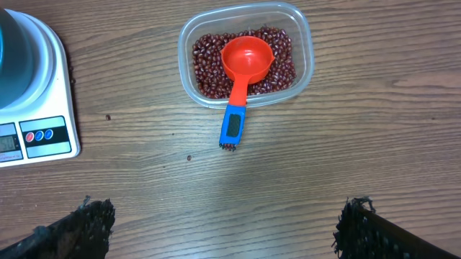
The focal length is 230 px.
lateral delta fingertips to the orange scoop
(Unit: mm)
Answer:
24 mm right
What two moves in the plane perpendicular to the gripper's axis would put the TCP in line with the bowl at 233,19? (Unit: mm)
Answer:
4 mm right, 75 mm up
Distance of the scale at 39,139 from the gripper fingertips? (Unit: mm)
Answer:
370 mm
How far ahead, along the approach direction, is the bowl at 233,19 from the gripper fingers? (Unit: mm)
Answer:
247 mm
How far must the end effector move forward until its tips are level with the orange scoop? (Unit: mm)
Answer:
257 mm
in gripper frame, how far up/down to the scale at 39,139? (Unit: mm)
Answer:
84 mm down
